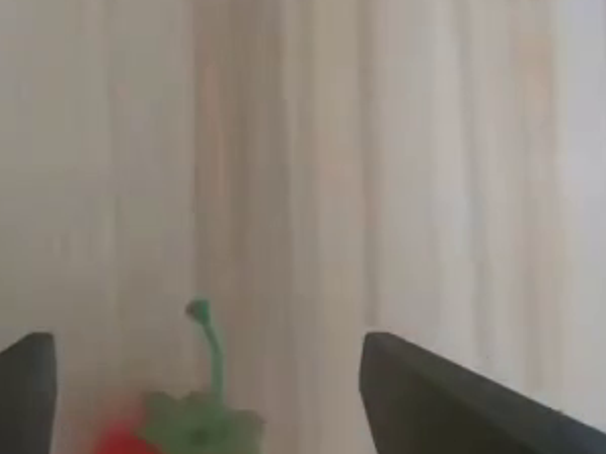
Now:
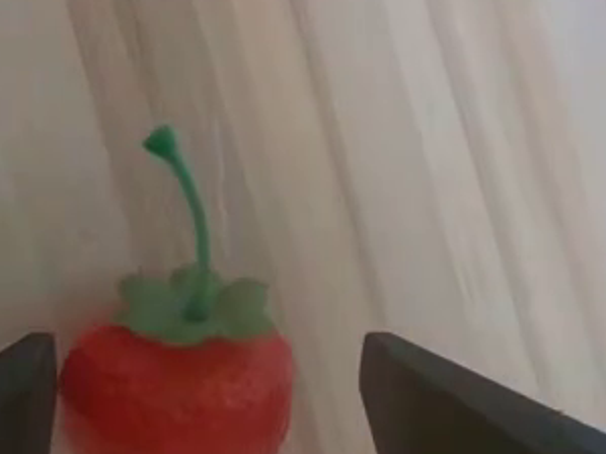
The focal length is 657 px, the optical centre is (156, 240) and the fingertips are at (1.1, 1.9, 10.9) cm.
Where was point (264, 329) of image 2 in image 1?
out of view
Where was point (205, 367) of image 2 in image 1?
out of view
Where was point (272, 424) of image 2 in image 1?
out of view
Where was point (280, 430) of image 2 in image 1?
out of view
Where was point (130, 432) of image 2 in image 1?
out of view
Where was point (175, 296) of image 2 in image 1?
[186, 418]
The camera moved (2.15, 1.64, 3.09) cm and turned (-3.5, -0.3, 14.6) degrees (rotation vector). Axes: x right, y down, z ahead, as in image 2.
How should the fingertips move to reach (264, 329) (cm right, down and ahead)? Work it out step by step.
Same point in image 1: out of view, so can't triangulate
Estimated depth ≈ 12.6 cm
Right of the camera = (x - centre x) * depth / focal length = (264 - 156) * 12.6 / 657 = 2.1 cm
Down from the camera = (y - centre y) * depth / focal length = (329 - 240) * 12.6 / 657 = 1.7 cm
From the fingertips = (right, down, depth) - fingertips = (2.1, 1.7, 12.6) - (1.1, 1.9, 10.9) = (1.0, -0.2, 1.7) cm
If I closed now, would that point be between the fingertips? no
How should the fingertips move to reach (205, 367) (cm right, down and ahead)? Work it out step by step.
Same point in image 1: out of view, so can't triangulate
Estimated depth ≈ 11.4 cm
Right of the camera = (x - centre x) * depth / focal length = (205 - 156) * 11.4 / 657 = 0.9 cm
Down from the camera = (y - centre y) * depth / focal length = (367 - 240) * 11.4 / 657 = 2.2 cm
From the fingertips = (right, down, depth) - fingertips = (0.9, 2.2, 11.4) - (1.1, 1.9, 10.9) = (-0.2, 0.3, 0.5) cm
If I closed now, would that point be between the fingertips? yes
